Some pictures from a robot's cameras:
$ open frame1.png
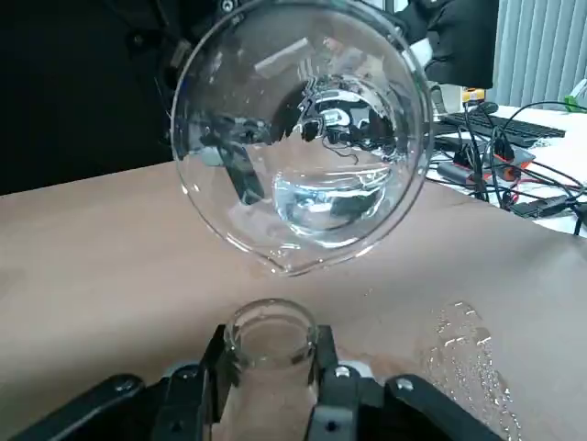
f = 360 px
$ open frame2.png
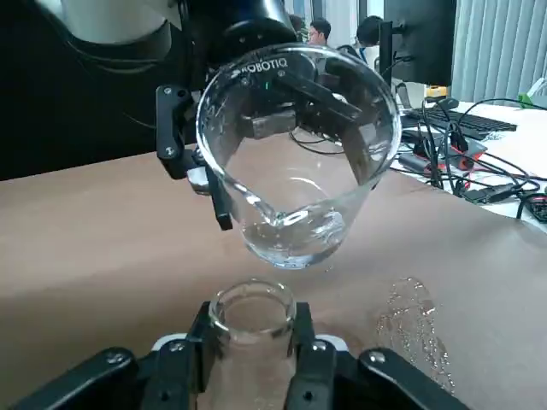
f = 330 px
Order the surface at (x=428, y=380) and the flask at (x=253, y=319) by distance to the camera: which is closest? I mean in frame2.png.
Closer: the surface at (x=428, y=380)
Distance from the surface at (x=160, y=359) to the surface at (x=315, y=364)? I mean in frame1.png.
Close to 0.291 m.
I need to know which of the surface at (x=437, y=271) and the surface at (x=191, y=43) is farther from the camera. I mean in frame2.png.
The surface at (x=437, y=271), by depth.
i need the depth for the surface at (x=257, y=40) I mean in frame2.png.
Close to 0.206 m.
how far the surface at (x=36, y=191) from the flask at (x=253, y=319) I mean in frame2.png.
1.061 m or so.
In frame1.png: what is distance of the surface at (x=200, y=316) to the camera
Maybe 0.421 m.
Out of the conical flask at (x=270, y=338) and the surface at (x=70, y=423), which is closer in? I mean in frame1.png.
The nearer one is the surface at (x=70, y=423).
